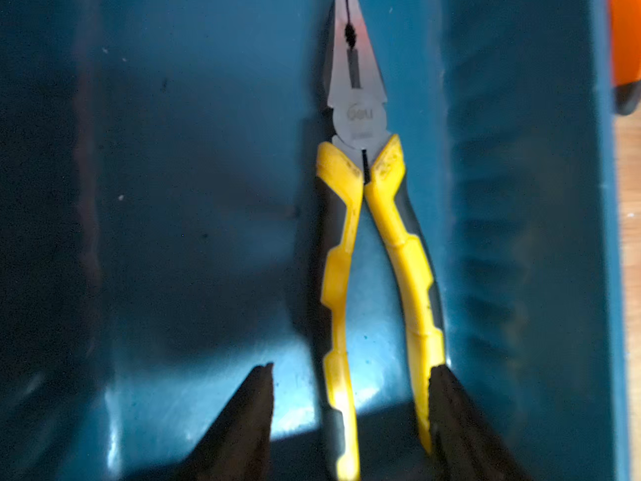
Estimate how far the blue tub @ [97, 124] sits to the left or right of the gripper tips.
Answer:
Around 82 mm to the left.
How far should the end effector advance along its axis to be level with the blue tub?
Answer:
Around 46 mm forward.
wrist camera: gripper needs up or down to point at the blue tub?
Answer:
Needs to go up.
